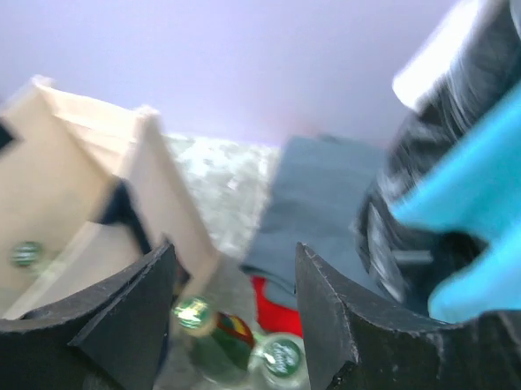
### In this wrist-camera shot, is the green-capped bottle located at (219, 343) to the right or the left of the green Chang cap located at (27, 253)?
Right.

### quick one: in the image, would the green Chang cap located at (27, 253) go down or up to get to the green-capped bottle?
Down.

